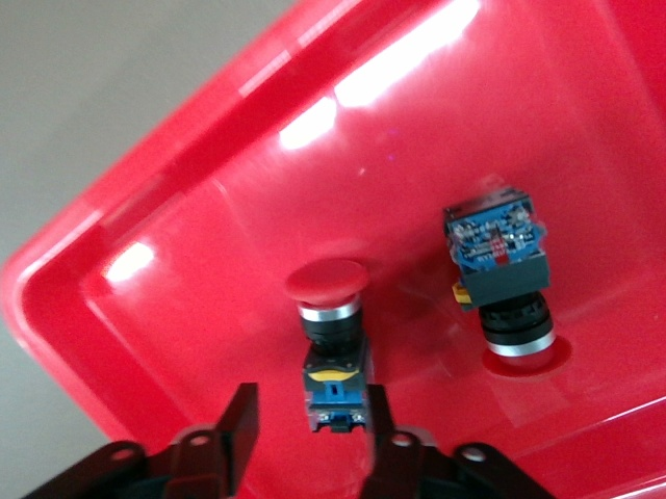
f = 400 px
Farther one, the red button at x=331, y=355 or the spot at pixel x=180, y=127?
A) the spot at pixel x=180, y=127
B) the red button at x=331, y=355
B) the red button at x=331, y=355
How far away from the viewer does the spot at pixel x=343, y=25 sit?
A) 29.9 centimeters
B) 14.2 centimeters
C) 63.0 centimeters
B) 14.2 centimeters
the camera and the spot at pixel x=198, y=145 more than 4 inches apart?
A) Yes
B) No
A) Yes
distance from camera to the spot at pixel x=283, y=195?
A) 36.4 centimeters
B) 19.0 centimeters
B) 19.0 centimeters
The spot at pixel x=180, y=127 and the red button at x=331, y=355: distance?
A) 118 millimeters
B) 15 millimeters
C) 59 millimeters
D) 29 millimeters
A) 118 millimeters
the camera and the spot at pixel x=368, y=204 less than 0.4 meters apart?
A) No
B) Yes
B) Yes
